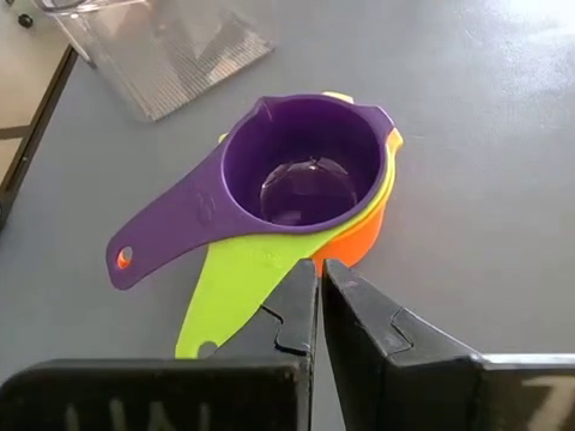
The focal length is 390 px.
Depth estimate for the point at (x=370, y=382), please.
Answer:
6.3 centimetres
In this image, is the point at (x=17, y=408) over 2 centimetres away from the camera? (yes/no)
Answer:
Yes
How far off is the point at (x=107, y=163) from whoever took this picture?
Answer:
30.0 centimetres
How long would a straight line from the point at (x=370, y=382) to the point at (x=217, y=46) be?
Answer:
34.7 centimetres
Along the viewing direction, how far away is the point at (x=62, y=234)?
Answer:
27.0 centimetres
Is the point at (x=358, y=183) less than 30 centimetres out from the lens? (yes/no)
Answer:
Yes
